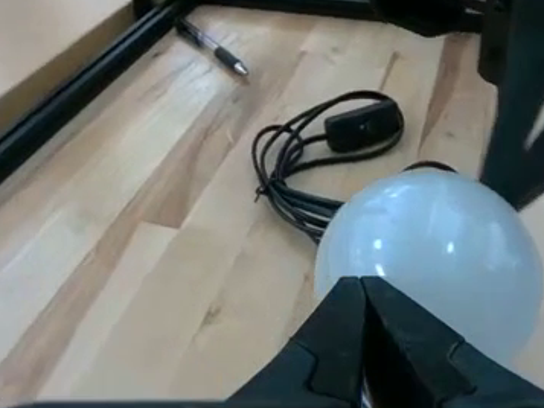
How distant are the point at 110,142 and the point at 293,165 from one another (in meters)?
0.150

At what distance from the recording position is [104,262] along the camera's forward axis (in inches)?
12.35

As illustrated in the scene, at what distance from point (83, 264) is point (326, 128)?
0.618ft

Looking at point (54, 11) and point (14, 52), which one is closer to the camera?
point (14, 52)

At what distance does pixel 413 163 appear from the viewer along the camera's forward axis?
355 millimetres

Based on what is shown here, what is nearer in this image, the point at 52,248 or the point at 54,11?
the point at 52,248

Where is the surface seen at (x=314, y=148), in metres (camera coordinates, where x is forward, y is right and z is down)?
(0.377, 0.033, -0.042)

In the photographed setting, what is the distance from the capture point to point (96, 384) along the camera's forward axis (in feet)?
0.839

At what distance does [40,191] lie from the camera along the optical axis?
14.49 inches

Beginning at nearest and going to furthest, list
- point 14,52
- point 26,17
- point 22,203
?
point 22,203, point 14,52, point 26,17

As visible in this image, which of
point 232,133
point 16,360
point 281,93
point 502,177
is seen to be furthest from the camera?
point 281,93

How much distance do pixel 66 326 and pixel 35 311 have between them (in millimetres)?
24

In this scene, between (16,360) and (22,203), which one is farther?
(22,203)

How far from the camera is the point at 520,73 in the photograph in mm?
140

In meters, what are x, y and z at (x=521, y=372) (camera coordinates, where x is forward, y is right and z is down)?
(0.236, 0.126, 0.085)

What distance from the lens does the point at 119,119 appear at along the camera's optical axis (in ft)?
1.400

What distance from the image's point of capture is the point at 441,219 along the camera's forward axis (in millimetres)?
117

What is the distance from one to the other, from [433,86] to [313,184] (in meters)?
0.165

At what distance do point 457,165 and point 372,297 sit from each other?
0.946ft

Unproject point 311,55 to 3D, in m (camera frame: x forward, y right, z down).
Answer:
(0.481, 0.040, -0.145)

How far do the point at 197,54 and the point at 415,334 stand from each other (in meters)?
0.468

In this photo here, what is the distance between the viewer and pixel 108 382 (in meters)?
0.256

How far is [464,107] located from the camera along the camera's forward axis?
15.75 inches
